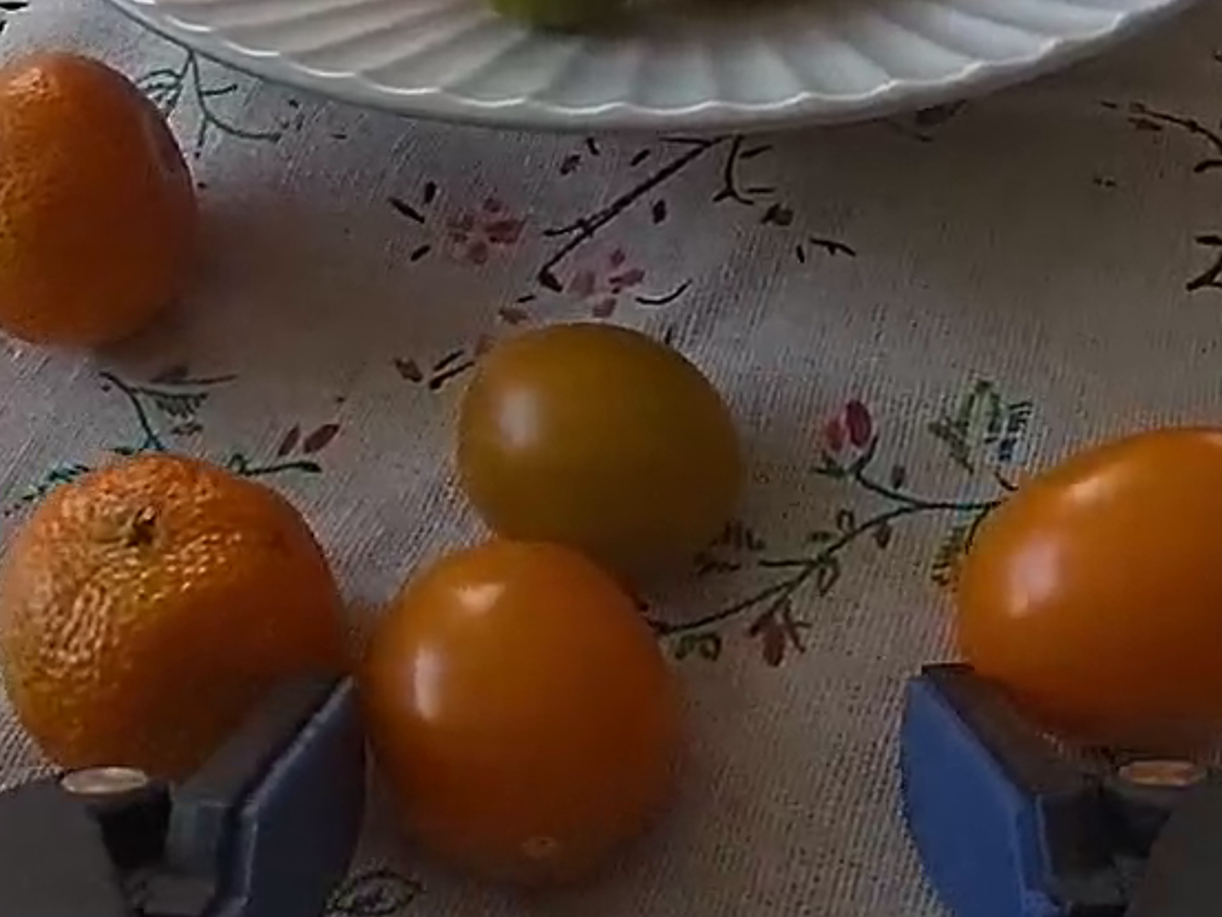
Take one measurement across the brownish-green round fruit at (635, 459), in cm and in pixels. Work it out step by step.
Actual size ≈ 3.2 cm
Edges: (463, 393), (741, 500)
Size in pixels = √((741 - 463)² + (500 - 393)²) = 298 px
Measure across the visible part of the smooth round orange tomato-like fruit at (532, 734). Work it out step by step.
Actual size ≈ 3.5 cm
Edges: (451, 551), (596, 876)
Size in pixels = √((596 - 451)² + (876 - 551)²) = 356 px
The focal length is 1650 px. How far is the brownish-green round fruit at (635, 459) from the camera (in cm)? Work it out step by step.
Depth = focal length × actual size / size in pixels = 1650 × 3.2 / 298 = 17.7 cm
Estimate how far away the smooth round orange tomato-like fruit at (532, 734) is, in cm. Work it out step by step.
Depth = focal length × actual size / size in pixels = 1650 × 3.5 / 356 = 16.2 cm
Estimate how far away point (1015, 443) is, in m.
0.187
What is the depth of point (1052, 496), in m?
0.157
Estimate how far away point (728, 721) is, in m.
0.169
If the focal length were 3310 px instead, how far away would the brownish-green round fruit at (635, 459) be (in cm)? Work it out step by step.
Depth = focal length × actual size / size in pixels = 3310 × 3.2 / 298 = 35.5 cm
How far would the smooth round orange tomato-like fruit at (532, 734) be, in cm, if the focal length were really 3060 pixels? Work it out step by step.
Depth = focal length × actual size / size in pixels = 3060 × 3.5 / 356 = 30.1 cm
